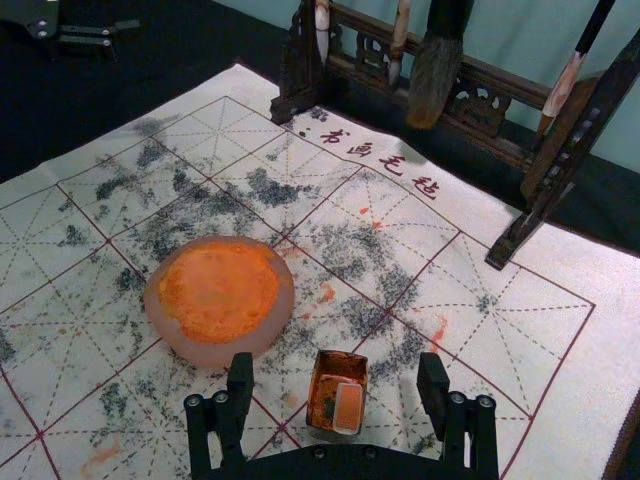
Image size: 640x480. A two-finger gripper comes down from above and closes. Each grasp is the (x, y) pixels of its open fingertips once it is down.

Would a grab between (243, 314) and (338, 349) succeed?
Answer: No

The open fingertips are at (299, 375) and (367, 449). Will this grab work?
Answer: Yes

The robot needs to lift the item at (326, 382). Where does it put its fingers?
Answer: [[292, 397], [383, 413]]

